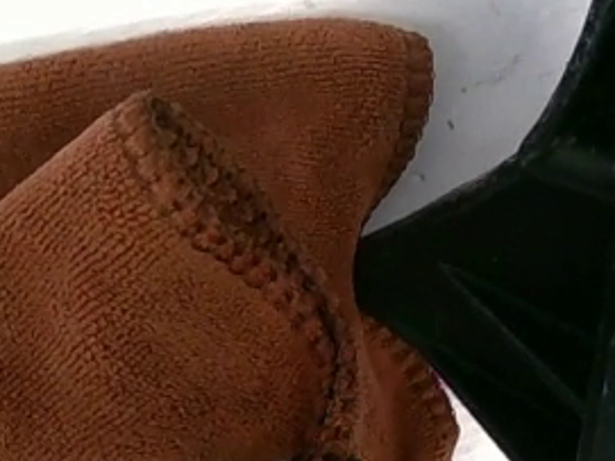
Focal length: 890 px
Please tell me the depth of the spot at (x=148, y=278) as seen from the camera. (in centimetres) 14.3 centimetres
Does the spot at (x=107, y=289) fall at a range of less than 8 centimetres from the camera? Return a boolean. false
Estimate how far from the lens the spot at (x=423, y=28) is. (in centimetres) 19.6 centimetres
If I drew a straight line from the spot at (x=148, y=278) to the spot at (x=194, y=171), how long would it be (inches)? 0.7 inches
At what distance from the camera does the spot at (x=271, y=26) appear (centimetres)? 18.5 centimetres
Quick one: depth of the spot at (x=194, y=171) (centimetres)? 14.2 centimetres
